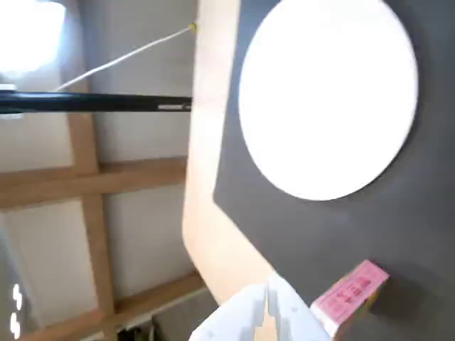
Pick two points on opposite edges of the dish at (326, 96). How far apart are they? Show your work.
Physical size ≈ 17.3 cm
Edge pixels: (239, 100), (416, 100)
Apparent size = 416 - 239 = 177 px
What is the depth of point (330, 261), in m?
0.245
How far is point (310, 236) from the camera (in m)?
0.259
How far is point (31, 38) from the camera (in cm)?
26.5
